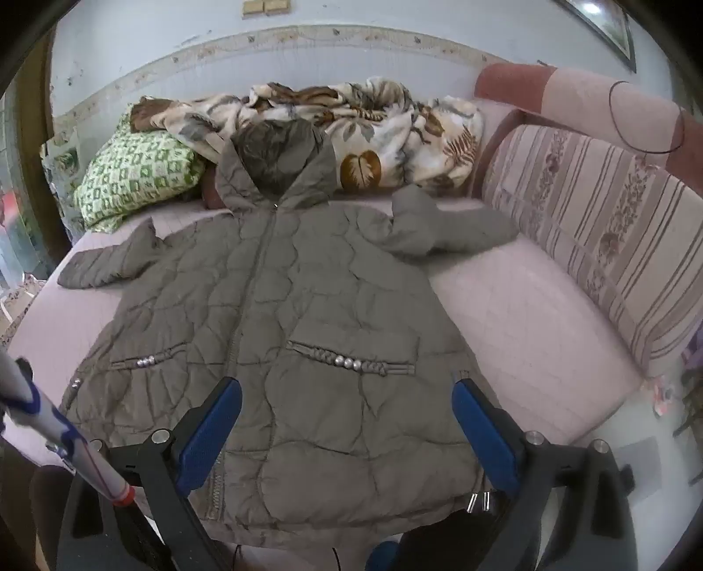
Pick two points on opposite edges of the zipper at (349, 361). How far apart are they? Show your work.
Actual size: about 13.1 cm
Edges: (293, 350), (413, 374)
Size in pixels = sqrt((413 - 293)^2 + (374 - 350)^2) = 122 px
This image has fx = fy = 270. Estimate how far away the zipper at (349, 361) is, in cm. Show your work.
Distance = focal length * actual size / size in pixels = 270 * 13.1 / 122 = 29.0 cm
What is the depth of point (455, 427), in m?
0.21
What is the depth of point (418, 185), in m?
0.68
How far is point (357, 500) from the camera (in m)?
0.17
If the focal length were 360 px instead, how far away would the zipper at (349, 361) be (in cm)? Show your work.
Distance = focal length * actual size / size in pixels = 360 * 13.1 / 122 = 38.7 cm
